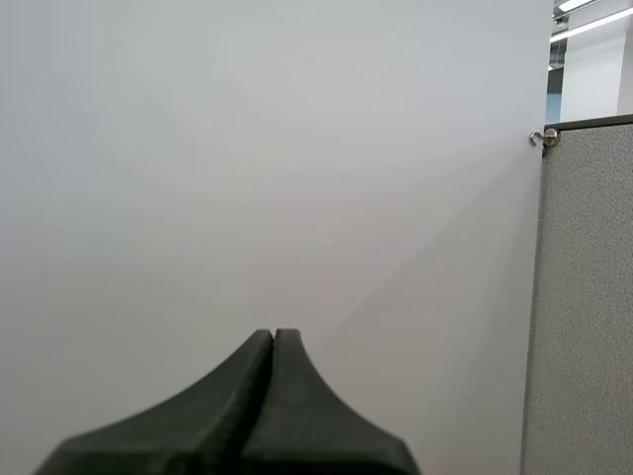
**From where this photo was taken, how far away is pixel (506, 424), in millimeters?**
550

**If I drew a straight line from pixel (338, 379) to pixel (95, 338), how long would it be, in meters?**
0.259

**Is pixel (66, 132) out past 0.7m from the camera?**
no

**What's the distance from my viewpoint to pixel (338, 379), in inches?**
17.6

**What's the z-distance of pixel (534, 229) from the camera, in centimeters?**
49.8

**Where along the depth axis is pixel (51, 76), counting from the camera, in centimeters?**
30.1

